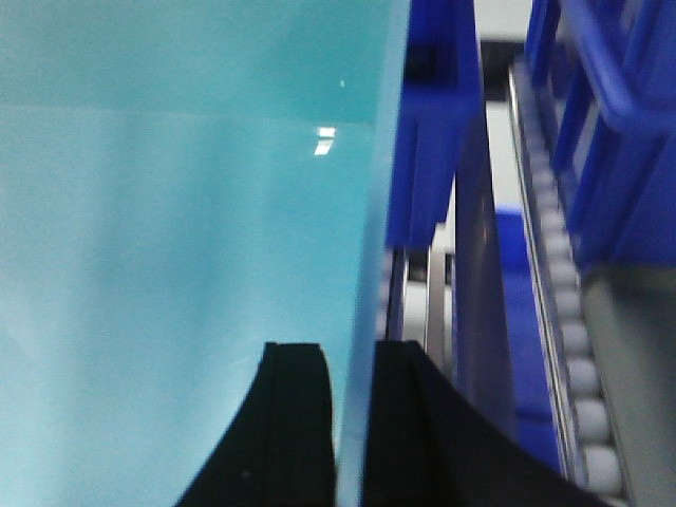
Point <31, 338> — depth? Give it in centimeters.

21.1 cm

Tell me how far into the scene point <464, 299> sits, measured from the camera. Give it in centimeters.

45.7 cm

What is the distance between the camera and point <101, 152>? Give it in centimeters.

22.2 cm

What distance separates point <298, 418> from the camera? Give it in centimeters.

8.7 cm

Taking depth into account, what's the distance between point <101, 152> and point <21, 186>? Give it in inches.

1.4 in

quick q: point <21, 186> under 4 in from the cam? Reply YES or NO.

NO

